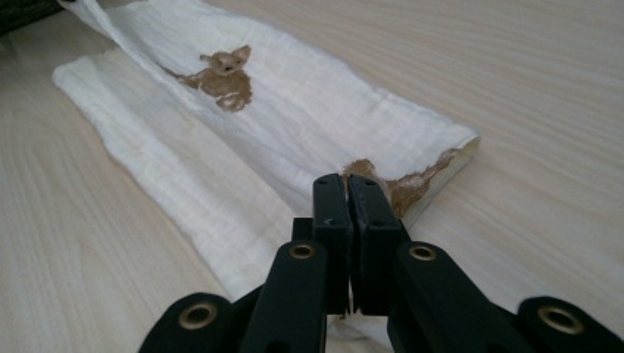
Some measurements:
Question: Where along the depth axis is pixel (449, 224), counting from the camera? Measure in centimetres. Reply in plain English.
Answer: Looking through the camera, pixel (449, 224) is about 15.0 centimetres away.

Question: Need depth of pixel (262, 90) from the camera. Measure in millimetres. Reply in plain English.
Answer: The camera is separated from pixel (262, 90) by 220 millimetres.

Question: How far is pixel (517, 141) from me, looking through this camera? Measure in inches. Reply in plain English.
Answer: In this image, the depth of pixel (517, 141) is roughly 6.8 inches.

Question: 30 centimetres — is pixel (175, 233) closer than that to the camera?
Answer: yes

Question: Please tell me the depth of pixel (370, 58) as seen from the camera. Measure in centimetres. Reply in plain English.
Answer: The camera is separated from pixel (370, 58) by 23.0 centimetres.

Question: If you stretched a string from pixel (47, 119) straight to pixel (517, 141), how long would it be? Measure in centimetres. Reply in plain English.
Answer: A string stretched from pixel (47, 119) to pixel (517, 141) would measure 30.8 centimetres.

